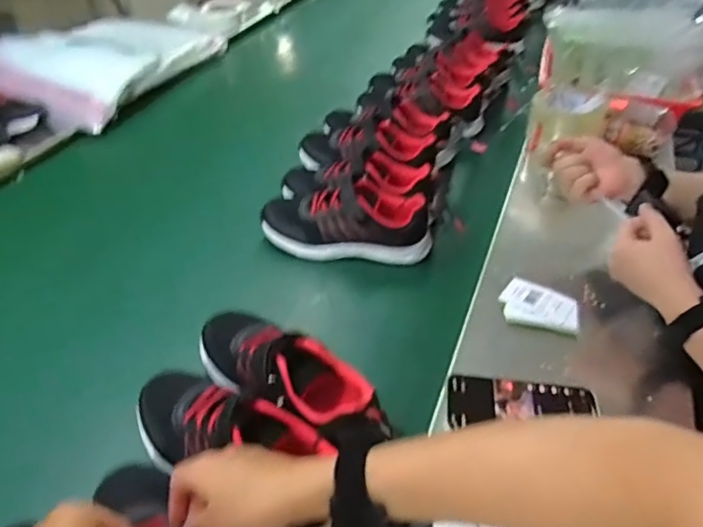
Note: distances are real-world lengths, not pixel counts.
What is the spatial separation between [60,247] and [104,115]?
1.078ft

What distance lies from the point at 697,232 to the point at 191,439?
0.615 metres

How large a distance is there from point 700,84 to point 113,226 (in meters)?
1.005

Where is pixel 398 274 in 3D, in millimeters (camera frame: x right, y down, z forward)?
(66, 15, 783)

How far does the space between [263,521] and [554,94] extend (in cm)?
76.4

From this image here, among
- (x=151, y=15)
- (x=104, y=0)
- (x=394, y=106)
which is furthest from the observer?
(x=104, y=0)

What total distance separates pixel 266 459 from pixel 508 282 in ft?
1.325

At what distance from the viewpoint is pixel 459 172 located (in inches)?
39.89

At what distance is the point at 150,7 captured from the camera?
5.840ft

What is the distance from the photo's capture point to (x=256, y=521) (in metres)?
0.363

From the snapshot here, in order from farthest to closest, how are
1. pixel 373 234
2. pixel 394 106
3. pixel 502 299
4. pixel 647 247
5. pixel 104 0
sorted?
pixel 104 0 > pixel 394 106 > pixel 373 234 > pixel 502 299 > pixel 647 247

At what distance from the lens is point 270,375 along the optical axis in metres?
0.522

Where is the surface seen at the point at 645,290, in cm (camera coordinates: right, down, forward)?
(30.7, 2.8, 58.3)

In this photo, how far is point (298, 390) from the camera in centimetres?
55.0

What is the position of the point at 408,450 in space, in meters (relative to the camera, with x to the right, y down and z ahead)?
(0.034, 0.112, 0.334)

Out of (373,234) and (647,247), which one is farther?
(373,234)

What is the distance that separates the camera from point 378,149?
871 millimetres

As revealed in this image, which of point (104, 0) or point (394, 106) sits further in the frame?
point (104, 0)

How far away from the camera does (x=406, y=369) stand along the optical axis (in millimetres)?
711

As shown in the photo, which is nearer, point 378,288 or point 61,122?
point 378,288

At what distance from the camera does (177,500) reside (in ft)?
1.355

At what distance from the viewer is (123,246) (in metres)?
0.888

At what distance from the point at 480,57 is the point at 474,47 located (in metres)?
0.032
